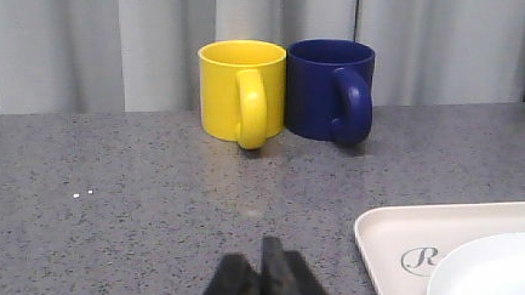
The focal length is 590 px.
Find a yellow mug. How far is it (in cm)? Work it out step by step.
Location: (241, 71)
Opposite edges: (200, 94), (284, 94)
Apparent size = 284 - 200 = 84 px
Physical size ~ 8.5 cm
Depth = focal length * physical size / apparent size = 590 * 8.5 / 84 = 59.7 cm
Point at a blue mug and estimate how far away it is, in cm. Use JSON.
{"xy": [327, 107], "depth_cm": 58.5}
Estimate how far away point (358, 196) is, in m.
0.506
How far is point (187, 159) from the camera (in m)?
0.565
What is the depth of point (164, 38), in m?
0.647
